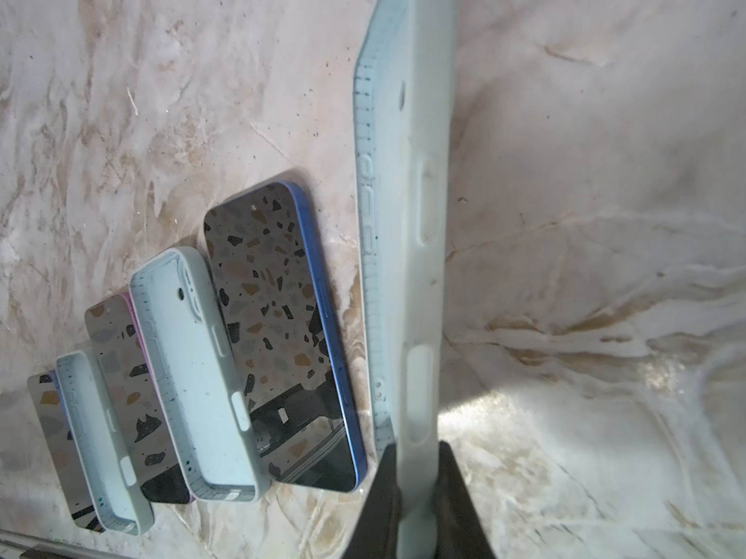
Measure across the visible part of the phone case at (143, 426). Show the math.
Actual size ≈ 14.8 cm
Endpoints: (104, 300), (167, 503)
Apparent size = √((167 − 104)² + (503 − 300)²) = 213 px
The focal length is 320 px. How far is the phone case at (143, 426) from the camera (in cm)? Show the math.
Distance from the camera = focal length × actual size / apparent size = 320 × 14.8 / 213 = 22.2 cm
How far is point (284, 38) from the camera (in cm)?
14.7
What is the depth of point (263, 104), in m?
0.157
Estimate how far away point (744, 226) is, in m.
0.091
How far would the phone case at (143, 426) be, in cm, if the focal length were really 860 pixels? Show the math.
Distance from the camera = focal length × actual size / apparent size = 860 × 14.8 / 213 = 59.8 cm
